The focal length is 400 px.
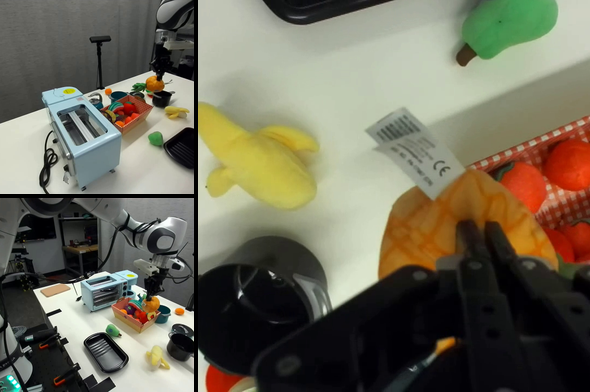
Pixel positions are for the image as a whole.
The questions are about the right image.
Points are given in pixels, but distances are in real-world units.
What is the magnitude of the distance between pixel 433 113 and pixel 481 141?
0.058 m

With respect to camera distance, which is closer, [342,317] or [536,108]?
[342,317]

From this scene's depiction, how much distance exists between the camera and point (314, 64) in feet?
1.305

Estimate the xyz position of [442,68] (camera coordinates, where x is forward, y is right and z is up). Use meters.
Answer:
(0.403, 0.049, 0.129)

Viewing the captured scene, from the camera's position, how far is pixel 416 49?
399 mm

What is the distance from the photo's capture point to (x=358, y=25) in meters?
0.393

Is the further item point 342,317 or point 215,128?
point 215,128

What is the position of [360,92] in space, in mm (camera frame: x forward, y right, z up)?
(404, -33, 104)

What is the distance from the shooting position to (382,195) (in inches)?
16.69

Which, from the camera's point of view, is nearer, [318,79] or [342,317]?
[342,317]

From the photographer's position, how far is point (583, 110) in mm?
417

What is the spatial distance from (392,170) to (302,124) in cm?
10.3

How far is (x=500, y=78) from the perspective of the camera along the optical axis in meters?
0.407

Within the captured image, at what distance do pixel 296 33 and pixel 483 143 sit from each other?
217 mm

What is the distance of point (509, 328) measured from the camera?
90mm

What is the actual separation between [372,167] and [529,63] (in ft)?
0.630

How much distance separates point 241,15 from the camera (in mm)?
387
